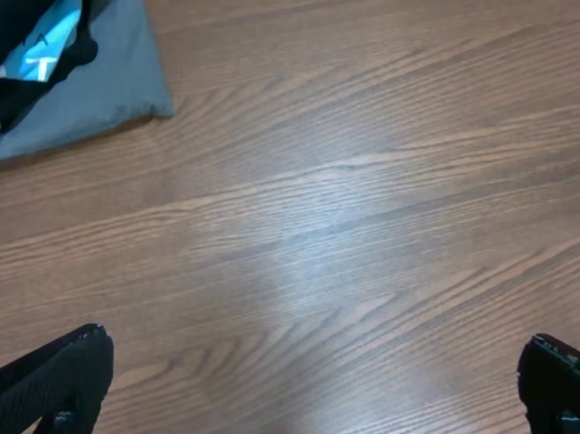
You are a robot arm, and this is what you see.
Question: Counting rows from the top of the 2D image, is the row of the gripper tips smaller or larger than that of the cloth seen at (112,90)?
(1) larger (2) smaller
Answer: 1

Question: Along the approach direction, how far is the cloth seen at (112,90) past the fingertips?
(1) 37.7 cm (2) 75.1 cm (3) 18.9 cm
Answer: 1

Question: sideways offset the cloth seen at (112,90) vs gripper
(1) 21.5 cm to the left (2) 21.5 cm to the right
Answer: 1

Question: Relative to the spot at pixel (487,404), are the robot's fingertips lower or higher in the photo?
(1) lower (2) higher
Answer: 2

